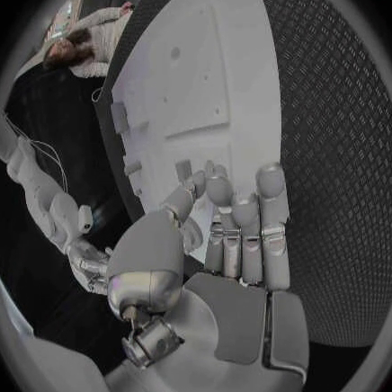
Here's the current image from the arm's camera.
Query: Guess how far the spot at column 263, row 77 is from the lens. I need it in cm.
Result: 7.7 cm
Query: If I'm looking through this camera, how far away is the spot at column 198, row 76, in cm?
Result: 10.5 cm
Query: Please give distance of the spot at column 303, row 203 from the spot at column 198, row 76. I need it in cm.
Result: 14.9 cm
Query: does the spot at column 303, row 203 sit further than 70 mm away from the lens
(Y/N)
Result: Y
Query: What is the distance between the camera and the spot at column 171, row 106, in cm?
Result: 14.2 cm
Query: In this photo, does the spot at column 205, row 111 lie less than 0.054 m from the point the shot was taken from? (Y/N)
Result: N
